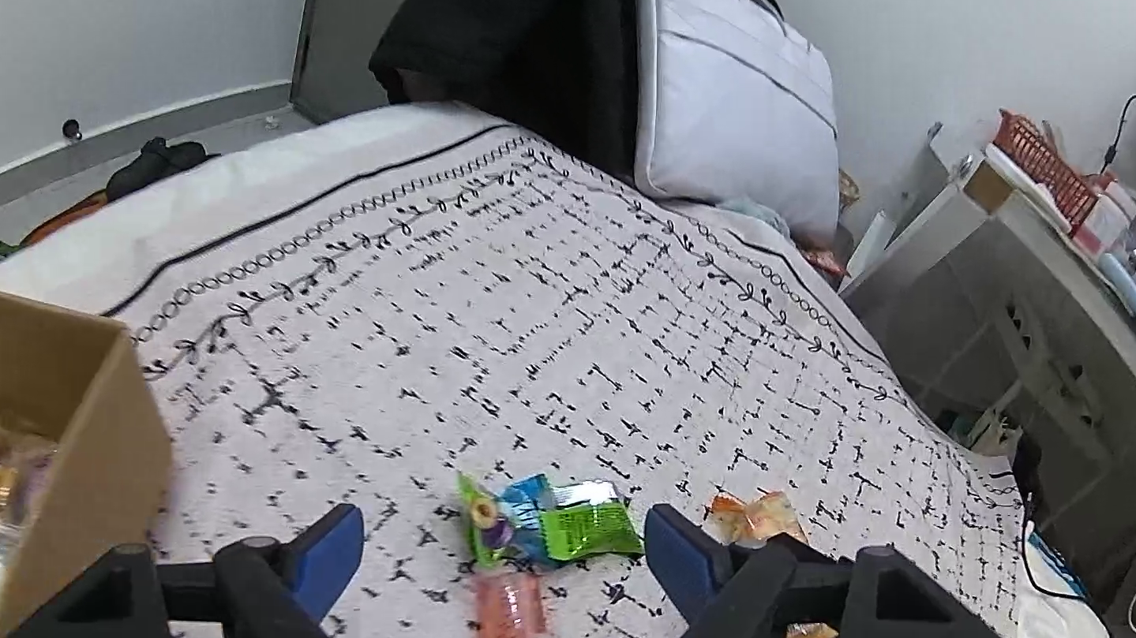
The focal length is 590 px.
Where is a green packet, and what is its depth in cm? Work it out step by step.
Location: (575, 532)
Endpoints: (589, 506), (594, 554)
Span in the image = √((594 - 589)² + (554 - 506)²) = 48 px
True span ≈ 2.2 cm
Depth = focal length × true span / span in the image = 590 × 2.2 / 48 = 27.0 cm
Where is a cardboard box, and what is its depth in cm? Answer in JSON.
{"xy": [61, 376], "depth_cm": 18.8}
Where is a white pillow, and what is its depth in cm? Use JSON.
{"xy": [737, 116], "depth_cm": 51.2}
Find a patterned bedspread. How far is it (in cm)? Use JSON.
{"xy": [487, 308], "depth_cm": 36.6}
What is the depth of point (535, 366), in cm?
34.1
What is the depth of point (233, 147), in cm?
121.8
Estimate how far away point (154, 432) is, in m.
0.201
